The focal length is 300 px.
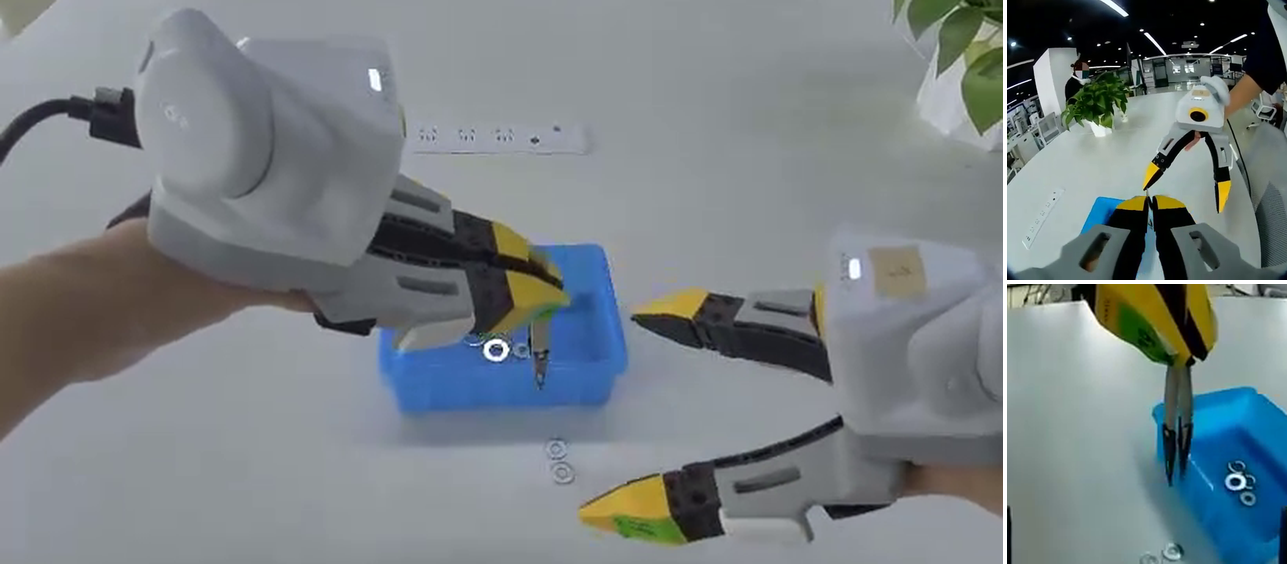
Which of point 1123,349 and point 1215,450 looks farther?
point 1123,349

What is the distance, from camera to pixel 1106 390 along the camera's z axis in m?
0.381

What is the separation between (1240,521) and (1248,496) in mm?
79

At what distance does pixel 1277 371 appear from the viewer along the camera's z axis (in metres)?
0.451

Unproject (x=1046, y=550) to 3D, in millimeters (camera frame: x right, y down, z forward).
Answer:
(-75, 99, 201)

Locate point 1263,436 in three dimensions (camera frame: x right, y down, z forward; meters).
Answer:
(0.123, 0.016, 0.295)

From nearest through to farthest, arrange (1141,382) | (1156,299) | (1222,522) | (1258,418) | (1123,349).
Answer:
1. (1156,299)
2. (1222,522)
3. (1258,418)
4. (1141,382)
5. (1123,349)

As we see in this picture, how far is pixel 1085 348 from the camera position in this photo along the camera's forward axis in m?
0.482

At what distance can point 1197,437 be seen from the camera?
12.04 inches

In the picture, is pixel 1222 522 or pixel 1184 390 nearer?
pixel 1184 390

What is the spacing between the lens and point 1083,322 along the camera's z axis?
1.933ft

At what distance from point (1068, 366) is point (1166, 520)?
290 mm

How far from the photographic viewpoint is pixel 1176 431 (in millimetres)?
145

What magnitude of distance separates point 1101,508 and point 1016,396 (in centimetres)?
20.9

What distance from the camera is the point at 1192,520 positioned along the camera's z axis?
0.234 metres

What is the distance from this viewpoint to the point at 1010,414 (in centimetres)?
32.9

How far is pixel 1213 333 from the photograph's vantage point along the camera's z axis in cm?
11.8

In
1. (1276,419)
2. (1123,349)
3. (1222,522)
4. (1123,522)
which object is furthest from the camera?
(1123,349)

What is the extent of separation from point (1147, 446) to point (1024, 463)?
0.410 feet

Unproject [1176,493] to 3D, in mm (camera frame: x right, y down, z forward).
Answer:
(26, 62, 256)

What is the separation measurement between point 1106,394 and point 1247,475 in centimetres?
20.2

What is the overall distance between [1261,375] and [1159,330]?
376 mm

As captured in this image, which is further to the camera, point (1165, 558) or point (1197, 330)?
point (1165, 558)
